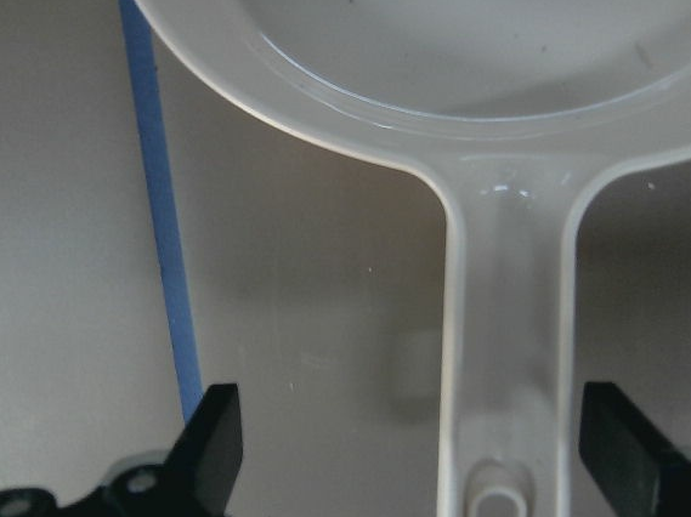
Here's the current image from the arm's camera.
* **true distance pixel (428, 325) to pixel (486, 233):** 2.5 inches.
* **pixel (75, 345) depth from viewpoint:** 9.2 inches.
* **viewer distance to pixel (428, 325):** 8.5 inches.
* **closer: pixel (367, 181) or pixel (492, 255):** Pixel (492, 255).
* **estimated depth of pixel (4, 87):** 8.4 inches.
* **viewer distance to pixel (486, 233):** 6.4 inches.
* **camera range to pixel (315, 229):** 8.3 inches.
